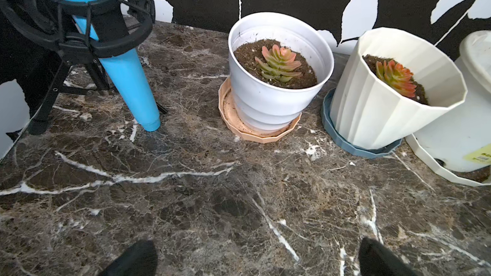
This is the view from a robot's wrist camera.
Operator: What's the approach-axis offset to the black stand at (39,14) from the fingertips in inches? Just the number.
Robot: 4.0
Operator: Relative to my fingertips, how far to the side is the black stand at (39,14) in inches?
Robot: left by 5.9
Operator: Could you tell me the side and height adjustment to line the gripper up with the pink-green succulent at (279,66) in inches?
Robot: right by 1.1 and up by 1.4
